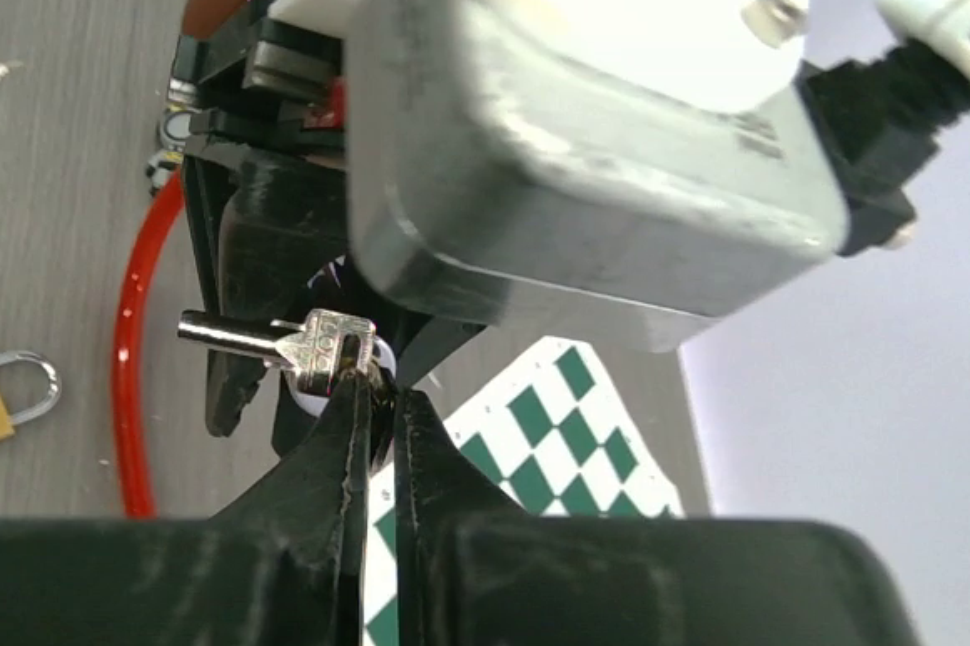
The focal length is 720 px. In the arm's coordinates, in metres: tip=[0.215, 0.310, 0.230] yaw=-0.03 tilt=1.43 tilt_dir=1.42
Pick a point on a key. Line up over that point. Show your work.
Key: pixel (331, 346)
Spot straight below the gripper: (47, 550)
Offset right in the picture ≈ -0.008 m (measured parallel to the ground, though from here the point appears right of the landing spot)
Offset up in the picture ≈ 0.013 m
Picture right, in the arm's axes = (cos(yaw), sin(yaw)) = (cos(-0.03), sin(-0.03)) = (1.000, -0.030)
Picture up, in the arm's axes = (-sin(yaw), cos(yaw)) = (0.030, 1.000)
Move = offset right · picture right + offset up · picture up = -0.008 · (1.000, -0.030) + 0.013 · (0.030, 1.000) = (-0.008, 0.013) m
Goal = tip + move = (0.215, 0.310) + (-0.008, 0.013) = (0.207, 0.323) m
Distance to move = √((-0.008)² + 0.013²) = 0.015 m
Lined up already (within 0.02 m)? 0.015 < 0.02, so yes
